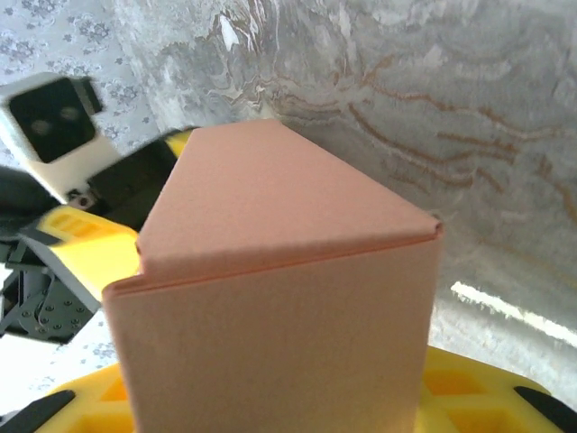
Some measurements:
In this photo, of the point at [123, 115] and the box located at [279, 298], the more distant one is the point at [123, 115].
The z-distance from the camera to the point at [224, 32] is 0.20 metres.
For the point at [422, 127] versus the point at [320, 111], closer to the camera is the point at [422, 127].
The camera is separated from the point at [453, 87] by 0.09 metres.
From the viewpoint of this photo, the point at [22, 313] is 0.29 metres away.
The direct distance between the point at [224, 32] and the box located at [279, 298] works out to 0.19 metres.
